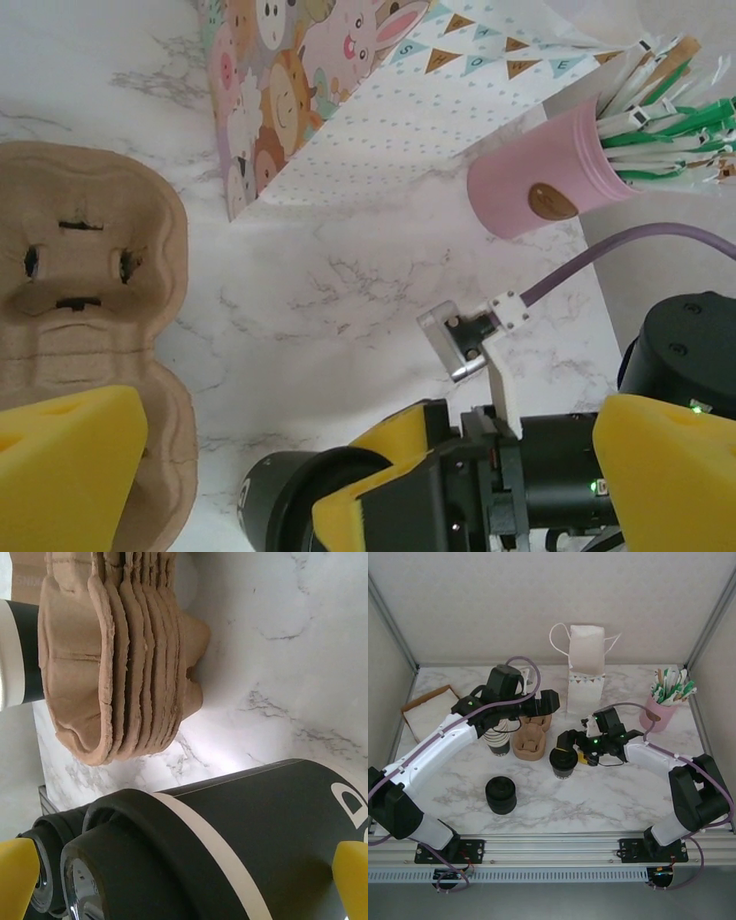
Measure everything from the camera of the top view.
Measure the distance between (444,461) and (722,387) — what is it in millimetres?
107

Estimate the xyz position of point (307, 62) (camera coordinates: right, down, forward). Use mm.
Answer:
(-30, -108, 228)

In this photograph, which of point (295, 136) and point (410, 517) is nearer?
point (410, 517)

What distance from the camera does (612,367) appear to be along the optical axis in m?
0.600

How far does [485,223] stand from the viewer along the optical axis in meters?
0.517

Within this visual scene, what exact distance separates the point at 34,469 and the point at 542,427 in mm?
224

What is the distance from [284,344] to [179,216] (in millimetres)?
143

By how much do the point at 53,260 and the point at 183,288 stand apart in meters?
0.078

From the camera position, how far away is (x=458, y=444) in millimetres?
195

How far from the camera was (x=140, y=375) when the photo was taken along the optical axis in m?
0.232

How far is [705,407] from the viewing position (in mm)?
166

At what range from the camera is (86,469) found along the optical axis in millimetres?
77

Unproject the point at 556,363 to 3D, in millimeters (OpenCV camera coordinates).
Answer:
(229, 107, 539)

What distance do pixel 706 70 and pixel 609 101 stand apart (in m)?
0.084

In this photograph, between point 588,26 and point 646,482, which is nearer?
point 646,482

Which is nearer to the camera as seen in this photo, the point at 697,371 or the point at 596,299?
the point at 697,371

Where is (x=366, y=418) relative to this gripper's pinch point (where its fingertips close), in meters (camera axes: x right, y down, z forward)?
(-0.001, 0.094, 0.290)

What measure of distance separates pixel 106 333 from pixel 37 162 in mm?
93

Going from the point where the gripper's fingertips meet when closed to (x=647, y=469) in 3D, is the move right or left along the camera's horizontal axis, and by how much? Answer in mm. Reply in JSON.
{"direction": "right", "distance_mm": 49}

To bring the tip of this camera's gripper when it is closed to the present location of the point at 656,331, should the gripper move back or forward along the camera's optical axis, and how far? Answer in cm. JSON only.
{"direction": "forward", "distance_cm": 8.9}

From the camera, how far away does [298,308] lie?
1.227 feet

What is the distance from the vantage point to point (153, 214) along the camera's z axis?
260 millimetres

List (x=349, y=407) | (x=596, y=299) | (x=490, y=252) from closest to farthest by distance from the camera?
(x=349, y=407) < (x=490, y=252) < (x=596, y=299)

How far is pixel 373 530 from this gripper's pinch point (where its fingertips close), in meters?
0.118

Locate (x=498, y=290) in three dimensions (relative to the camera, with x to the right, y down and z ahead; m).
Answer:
(0.150, 0.019, 0.511)

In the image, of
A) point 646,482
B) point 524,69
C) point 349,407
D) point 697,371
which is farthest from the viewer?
point 349,407

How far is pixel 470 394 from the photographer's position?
0.456 meters
